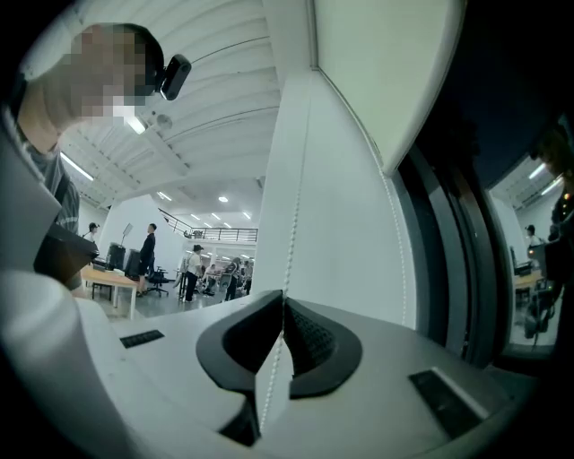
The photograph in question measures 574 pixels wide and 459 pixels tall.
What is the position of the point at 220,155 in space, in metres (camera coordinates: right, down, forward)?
(-0.896, -1.045, 1.678)

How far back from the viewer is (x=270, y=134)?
138.7 cm

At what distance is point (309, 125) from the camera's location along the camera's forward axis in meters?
0.307

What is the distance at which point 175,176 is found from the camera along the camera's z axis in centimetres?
186.2

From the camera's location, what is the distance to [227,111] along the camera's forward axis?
1096 mm

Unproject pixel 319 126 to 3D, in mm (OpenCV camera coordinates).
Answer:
(95, -270, 300)

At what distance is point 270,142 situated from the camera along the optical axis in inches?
58.39

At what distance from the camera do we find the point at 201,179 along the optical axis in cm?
188.7

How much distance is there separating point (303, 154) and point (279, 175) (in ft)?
0.248

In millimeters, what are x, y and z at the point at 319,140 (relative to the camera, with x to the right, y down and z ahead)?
(86, -212, 282)

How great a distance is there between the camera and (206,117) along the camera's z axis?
113.5cm

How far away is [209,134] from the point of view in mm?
1344

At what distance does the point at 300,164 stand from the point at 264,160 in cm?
166.3

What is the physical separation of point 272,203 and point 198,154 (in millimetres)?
2128

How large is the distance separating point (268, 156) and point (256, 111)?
0.614 m

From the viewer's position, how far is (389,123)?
0.461ft
